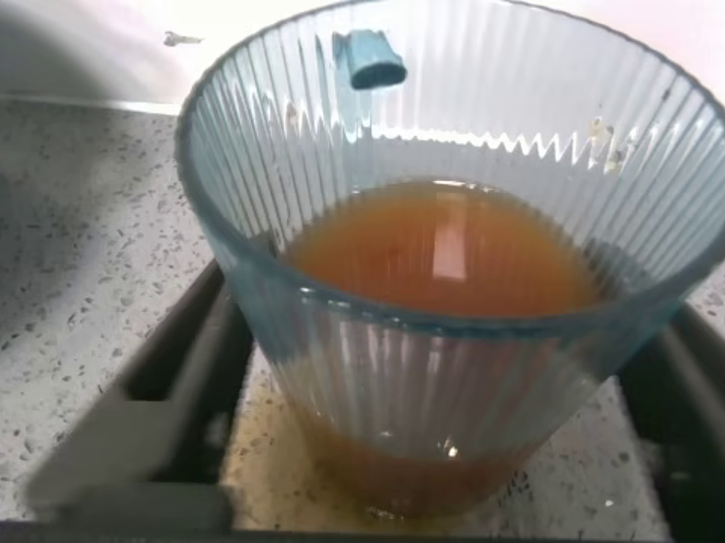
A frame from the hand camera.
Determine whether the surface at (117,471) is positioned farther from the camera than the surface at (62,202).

Nope

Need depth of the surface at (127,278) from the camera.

19.3 cm

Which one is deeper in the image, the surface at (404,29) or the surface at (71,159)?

The surface at (71,159)

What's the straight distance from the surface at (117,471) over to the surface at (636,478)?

14.0 cm

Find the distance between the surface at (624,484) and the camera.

13.9 cm

